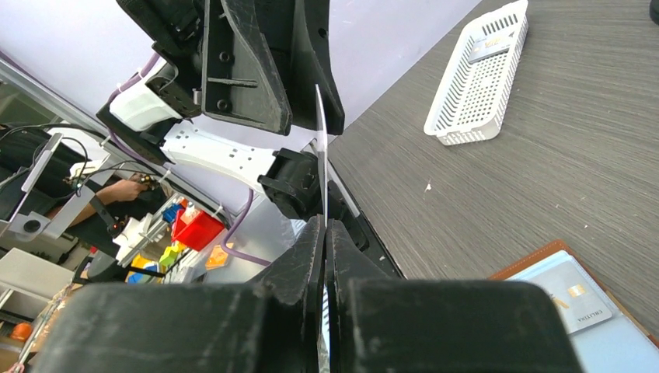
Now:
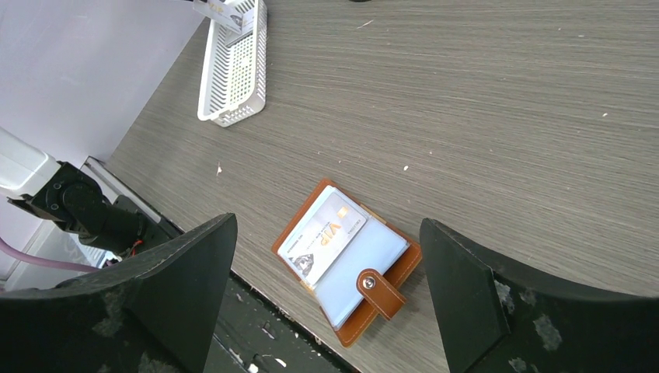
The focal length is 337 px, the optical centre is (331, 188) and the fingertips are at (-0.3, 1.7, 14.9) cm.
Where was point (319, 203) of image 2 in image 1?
[543, 266]
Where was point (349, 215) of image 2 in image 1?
[585, 298]
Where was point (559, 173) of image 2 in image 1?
out of view
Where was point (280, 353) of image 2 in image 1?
out of view
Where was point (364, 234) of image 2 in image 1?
[605, 332]
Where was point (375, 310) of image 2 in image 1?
out of view
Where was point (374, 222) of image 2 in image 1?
[628, 325]
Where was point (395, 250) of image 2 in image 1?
out of view
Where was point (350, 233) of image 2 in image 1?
[581, 321]
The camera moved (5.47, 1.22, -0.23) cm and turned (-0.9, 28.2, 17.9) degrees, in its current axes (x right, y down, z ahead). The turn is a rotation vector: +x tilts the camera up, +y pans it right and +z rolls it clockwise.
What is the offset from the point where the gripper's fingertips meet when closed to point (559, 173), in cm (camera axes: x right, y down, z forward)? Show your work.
Same point in image 1: out of view, so can't triangulate
Depth ≈ 28.0 cm
Right of the camera ≈ 19.2 cm
Down from the camera ≈ -1.2 cm
Offset = (right, down, depth) − fingertips = (19.2, -1.2, 28.0) − (-0.3, 1.7, 14.9) = (19.5, -2.9, 13.1) cm
Would the fingertips close on that exact spot? no
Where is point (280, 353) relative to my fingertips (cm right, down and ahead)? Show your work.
Same point in image 1: out of view, so can't triangulate
Depth ≈ 33.2 cm
Right of the camera ≈ -5.1 cm
Down from the camera ≈ 16.5 cm
Offset = (right, down, depth) − fingertips = (-5.1, 16.5, 33.2) − (-0.3, 1.7, 14.9) = (-4.8, 14.8, 18.3) cm
Would the fingertips close on that exact spot? no
